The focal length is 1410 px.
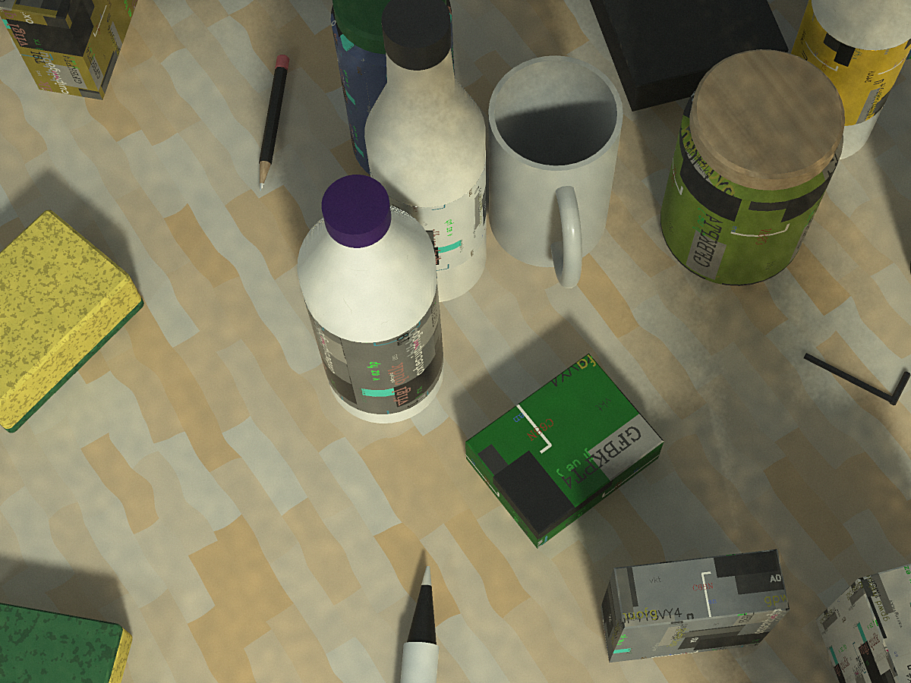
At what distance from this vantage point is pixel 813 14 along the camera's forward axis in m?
0.750

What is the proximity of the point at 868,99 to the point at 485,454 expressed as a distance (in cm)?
29.1

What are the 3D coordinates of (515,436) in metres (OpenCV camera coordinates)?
(0.032, 0.051, 0.750)

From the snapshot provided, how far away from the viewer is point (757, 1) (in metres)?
0.858

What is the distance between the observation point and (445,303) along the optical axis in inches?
32.09

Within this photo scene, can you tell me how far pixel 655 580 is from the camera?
0.661 meters

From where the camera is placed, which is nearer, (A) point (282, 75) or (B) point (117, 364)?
(B) point (117, 364)

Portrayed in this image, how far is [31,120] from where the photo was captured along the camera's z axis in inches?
34.24

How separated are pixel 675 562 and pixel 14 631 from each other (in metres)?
0.334

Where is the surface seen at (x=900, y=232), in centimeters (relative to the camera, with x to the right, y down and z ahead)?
(26.0, -6.4, 82.6)

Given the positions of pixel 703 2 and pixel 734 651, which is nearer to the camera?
pixel 734 651

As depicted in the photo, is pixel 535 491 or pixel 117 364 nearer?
pixel 535 491

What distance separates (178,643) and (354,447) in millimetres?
140

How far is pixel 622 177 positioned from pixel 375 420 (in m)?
0.211

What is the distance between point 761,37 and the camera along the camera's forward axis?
33.37 inches

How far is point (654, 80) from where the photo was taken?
2.749 feet

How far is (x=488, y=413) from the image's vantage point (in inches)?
31.03

